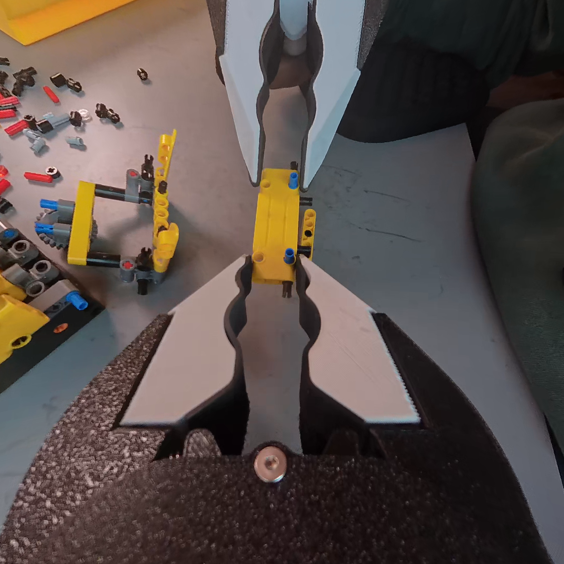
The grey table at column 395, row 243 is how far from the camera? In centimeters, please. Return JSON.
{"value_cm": 20.7}
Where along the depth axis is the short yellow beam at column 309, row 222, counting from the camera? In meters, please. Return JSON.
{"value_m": 0.166}
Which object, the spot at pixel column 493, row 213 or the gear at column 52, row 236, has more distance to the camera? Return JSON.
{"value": "spot at pixel column 493, row 213"}
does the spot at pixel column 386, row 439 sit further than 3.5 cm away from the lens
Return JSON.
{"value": true}
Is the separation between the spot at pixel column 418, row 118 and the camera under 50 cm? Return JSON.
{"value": true}
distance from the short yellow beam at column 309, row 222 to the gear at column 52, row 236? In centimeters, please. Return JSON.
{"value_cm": 14.3}
